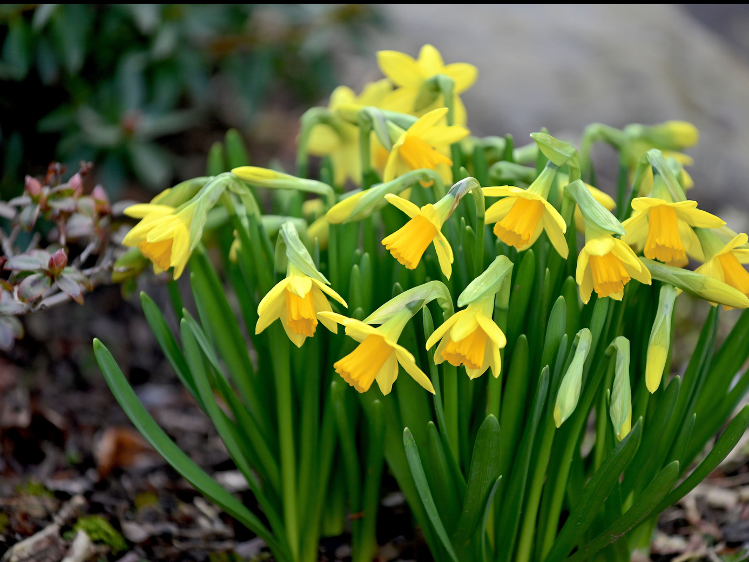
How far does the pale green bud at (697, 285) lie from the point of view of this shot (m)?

0.303 m or so.

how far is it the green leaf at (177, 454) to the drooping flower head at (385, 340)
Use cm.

That's roughly 11.4 cm.

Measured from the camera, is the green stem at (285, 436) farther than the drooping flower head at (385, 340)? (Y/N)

Y

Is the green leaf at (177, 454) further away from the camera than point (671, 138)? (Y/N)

N

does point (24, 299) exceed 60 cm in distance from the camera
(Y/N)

N

